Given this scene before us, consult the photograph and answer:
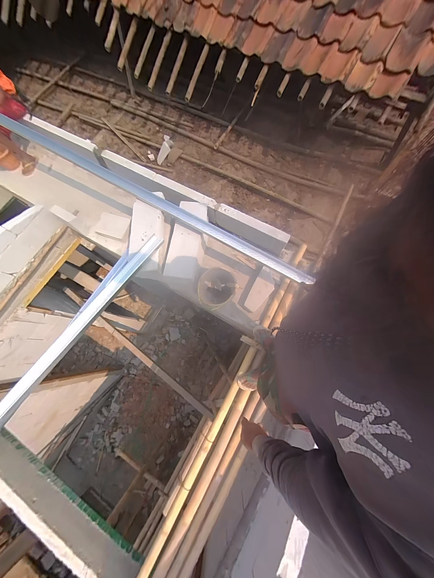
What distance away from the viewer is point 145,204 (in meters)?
1.374

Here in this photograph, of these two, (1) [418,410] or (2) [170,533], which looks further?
(2) [170,533]

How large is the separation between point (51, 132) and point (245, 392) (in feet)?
9.094

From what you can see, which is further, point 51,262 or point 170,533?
point 51,262

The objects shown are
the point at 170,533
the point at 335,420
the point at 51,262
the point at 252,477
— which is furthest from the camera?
the point at 51,262

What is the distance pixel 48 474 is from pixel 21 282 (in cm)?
157.3

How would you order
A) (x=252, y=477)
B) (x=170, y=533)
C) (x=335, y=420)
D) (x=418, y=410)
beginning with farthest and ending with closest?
(x=252, y=477), (x=170, y=533), (x=335, y=420), (x=418, y=410)

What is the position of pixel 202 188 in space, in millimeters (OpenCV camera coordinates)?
(-189, -1344, 2647)

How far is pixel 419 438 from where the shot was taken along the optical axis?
140mm

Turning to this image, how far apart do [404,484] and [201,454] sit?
145.9cm

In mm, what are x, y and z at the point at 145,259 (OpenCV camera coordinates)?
(-456, -190, 1265)

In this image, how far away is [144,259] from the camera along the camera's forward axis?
4.131ft

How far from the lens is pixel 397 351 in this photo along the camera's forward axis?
16.9 centimetres

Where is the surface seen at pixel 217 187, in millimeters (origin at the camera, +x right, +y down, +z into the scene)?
(6, -1351, 2653)

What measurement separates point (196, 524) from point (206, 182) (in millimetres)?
3163

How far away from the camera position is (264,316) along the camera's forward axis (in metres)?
1.503

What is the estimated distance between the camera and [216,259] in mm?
1652

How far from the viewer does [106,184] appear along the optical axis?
1873 millimetres

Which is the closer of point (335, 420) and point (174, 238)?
point (335, 420)

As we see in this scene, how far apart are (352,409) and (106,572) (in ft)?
6.772

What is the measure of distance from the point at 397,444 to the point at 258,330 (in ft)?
4.279

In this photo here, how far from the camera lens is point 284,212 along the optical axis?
241.7cm

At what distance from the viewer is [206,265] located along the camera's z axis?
1624 millimetres
